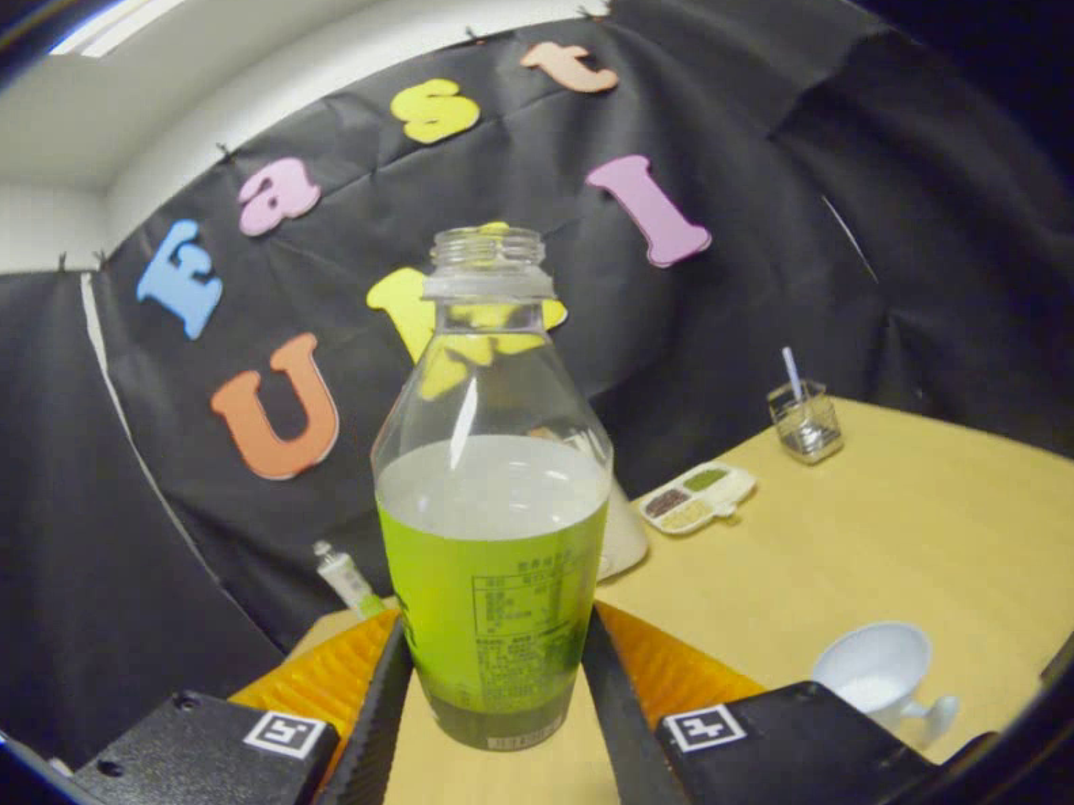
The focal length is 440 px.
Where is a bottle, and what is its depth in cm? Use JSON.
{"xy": [490, 450], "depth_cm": 9.4}
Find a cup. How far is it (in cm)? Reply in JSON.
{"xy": [804, 416], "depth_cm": 51.4}
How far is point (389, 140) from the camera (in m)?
0.755
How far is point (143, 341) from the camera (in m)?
0.834
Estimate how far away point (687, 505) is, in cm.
59.3
